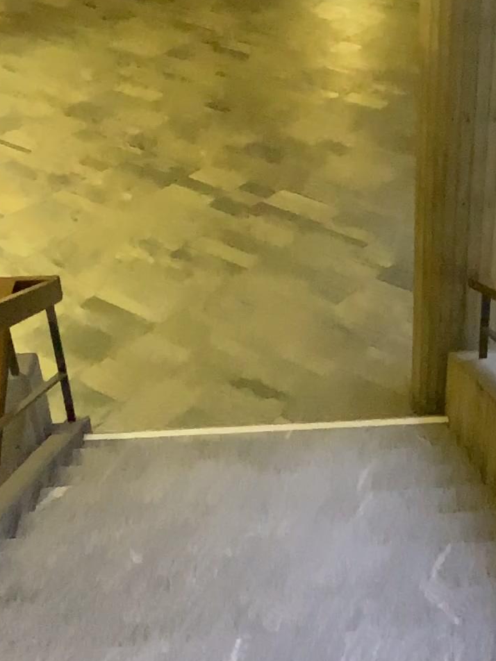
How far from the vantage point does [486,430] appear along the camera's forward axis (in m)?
4.46

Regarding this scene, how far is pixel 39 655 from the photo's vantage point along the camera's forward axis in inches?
125

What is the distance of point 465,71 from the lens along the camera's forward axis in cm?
481

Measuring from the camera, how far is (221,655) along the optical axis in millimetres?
3102

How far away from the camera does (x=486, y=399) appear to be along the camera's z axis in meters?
4.45

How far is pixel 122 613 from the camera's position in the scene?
3.45 metres
